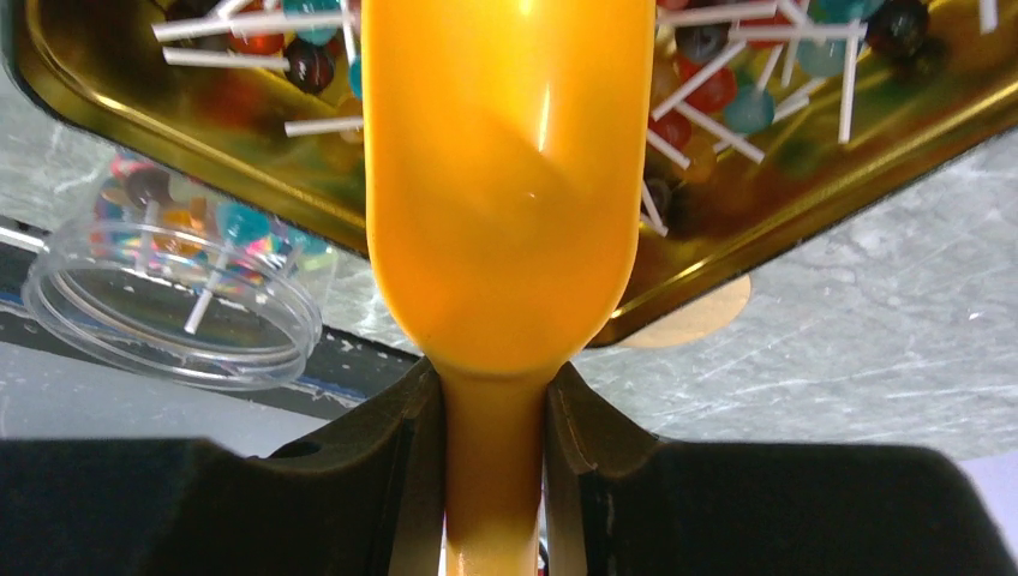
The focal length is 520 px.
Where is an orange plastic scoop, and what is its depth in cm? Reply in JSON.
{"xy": [507, 81], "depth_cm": 9.6}
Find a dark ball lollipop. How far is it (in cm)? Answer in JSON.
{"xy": [312, 65], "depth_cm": 14.0}
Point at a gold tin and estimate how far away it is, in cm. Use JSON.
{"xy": [199, 117], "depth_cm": 13.2}
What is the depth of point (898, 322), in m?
0.266
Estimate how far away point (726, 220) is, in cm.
16.3
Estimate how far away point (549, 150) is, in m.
0.099
